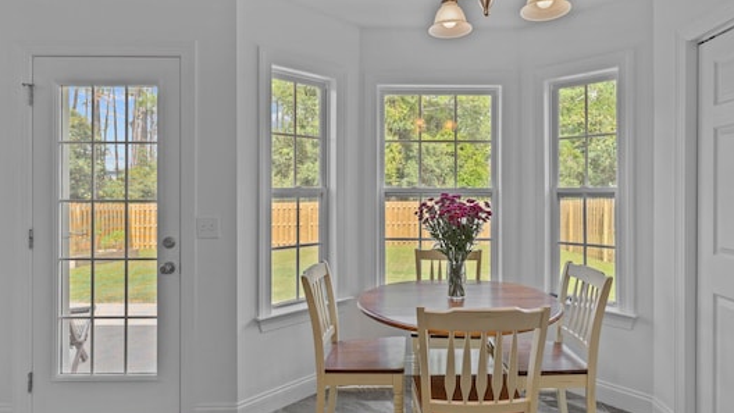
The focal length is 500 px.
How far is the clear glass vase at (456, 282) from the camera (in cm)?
260.0
